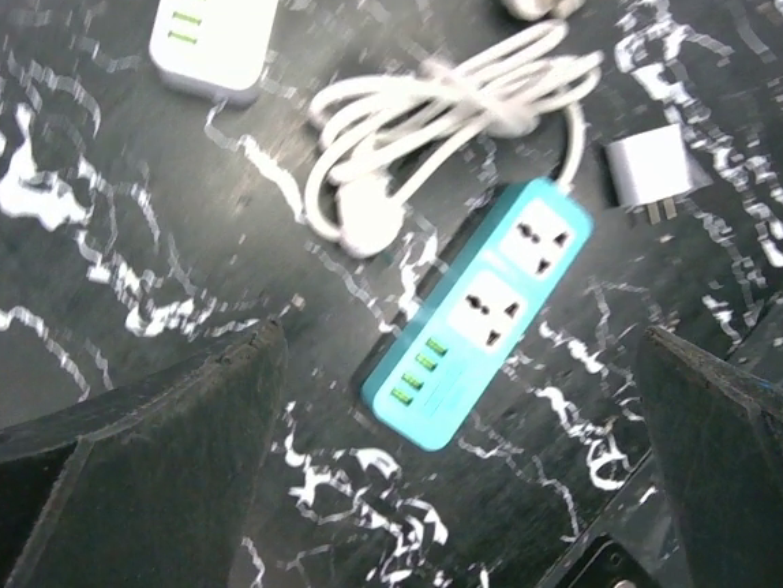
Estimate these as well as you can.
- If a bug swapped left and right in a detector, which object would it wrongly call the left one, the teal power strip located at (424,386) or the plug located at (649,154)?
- the plug
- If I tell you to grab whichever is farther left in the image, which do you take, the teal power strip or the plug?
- the teal power strip
